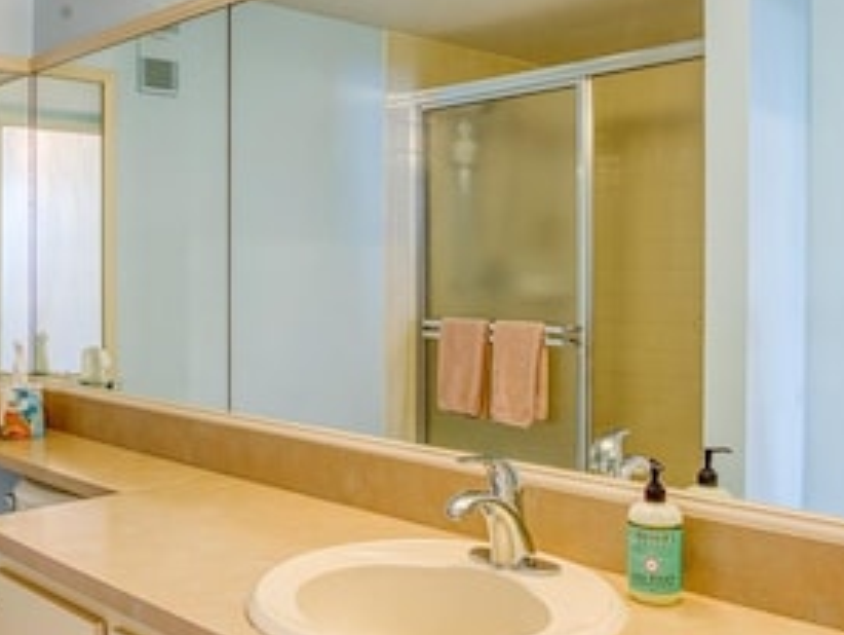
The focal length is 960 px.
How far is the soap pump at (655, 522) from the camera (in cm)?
132.9
